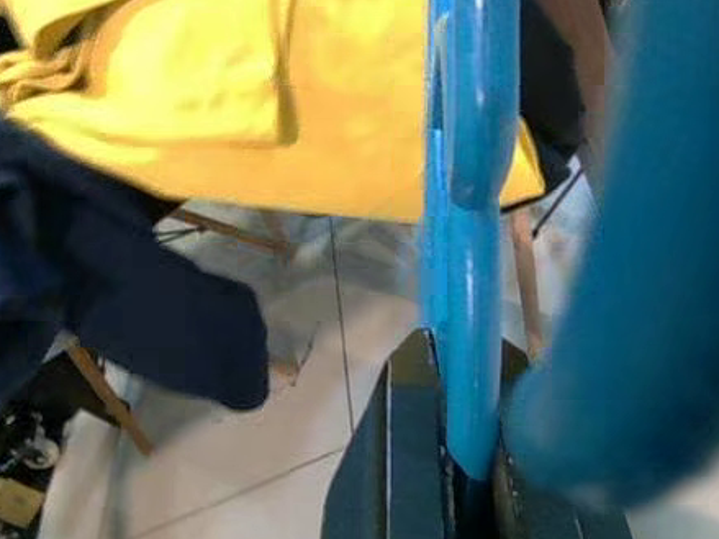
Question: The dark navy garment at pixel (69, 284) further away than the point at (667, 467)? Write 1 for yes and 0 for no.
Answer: 1

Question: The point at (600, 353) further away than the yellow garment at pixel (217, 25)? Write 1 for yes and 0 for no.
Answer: 0

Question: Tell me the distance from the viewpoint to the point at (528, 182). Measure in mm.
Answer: 390

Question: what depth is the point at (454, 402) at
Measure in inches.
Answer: 2.8

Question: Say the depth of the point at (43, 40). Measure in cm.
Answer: 39.5

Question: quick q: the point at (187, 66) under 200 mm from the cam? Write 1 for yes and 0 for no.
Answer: 0

